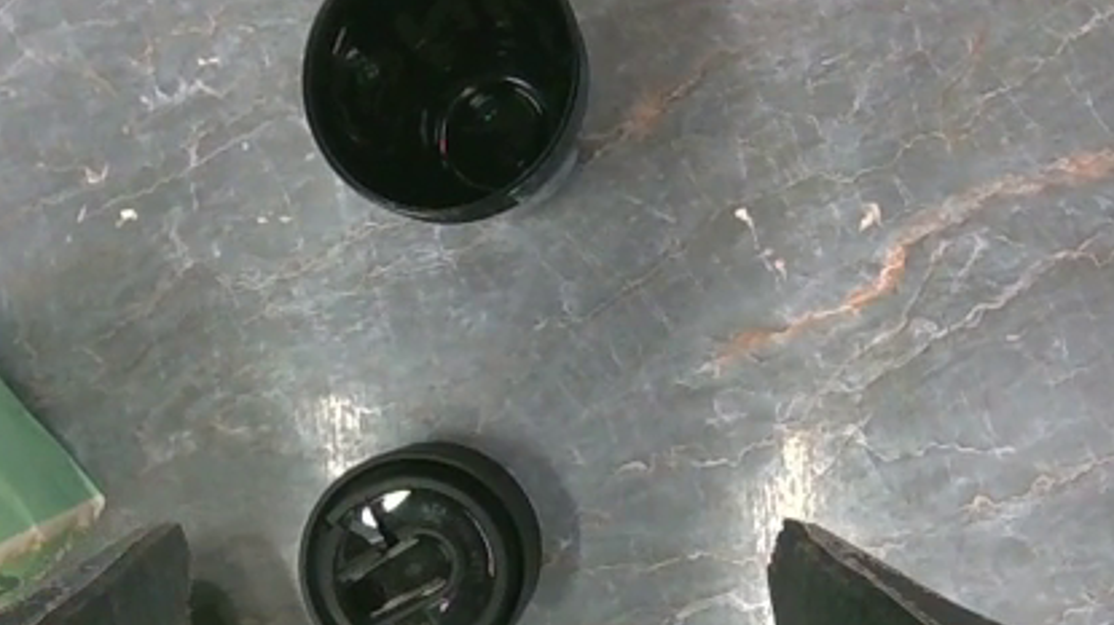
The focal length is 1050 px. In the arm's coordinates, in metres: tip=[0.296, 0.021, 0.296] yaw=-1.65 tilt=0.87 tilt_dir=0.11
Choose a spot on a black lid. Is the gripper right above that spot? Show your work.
Black lid: pixel (422, 551)
Going straight down, the gripper lands at: (640, 441)
Offset right in the picture ≈ -0.077 m
Offset up in the picture ≈ -0.039 m
Picture right, in the arm's axes = (cos(yaw), sin(yaw)) = (cos(-1.65), sin(-1.65)) = (-0.079, -0.997)
Picture up, in the arm's axes = (-sin(yaw), cos(yaw)) = (0.997, -0.079)
Move = offset right × picture right + offset up × picture up = -0.077 × (-0.079, -0.997) + (-0.039) × (0.997, -0.079) = (-0.033, 0.080) m
Target = tip + move = (0.296, 0.021) + (-0.033, 0.080) = (0.263, 0.101) m
Distance to move = √((-0.033)² + 0.080²) = 0.087 m
Lined up (within 0.02 m)? 0.087 ≥ 0.02, so no
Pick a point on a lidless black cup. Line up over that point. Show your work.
Lidless black cup: pixel (446, 49)
Going straight down, the gripper lands at: (640, 441)
Offset right in the picture ≈ -0.065 m
Offset up in the picture ≈ 0.145 m
Picture right, in the arm's axes = (cos(yaw), sin(yaw)) = (cos(-1.65), sin(-1.65)) = (-0.079, -0.997)
Picture up, in the arm's axes = (-sin(yaw), cos(yaw)) = (0.997, -0.079)
Move = offset right × picture right + offset up × picture up = -0.065 × (-0.079, -0.997) + 0.145 × (0.997, -0.079) = (0.150, 0.053) m
Target = tip + move = (0.296, 0.021) + (0.150, 0.053) = (0.446, 0.074) m
Distance to move = √(0.150² + 0.053²) = 0.159 m
Already lined up (within 0.02 m)? 0.159 ≥ 0.02, so no
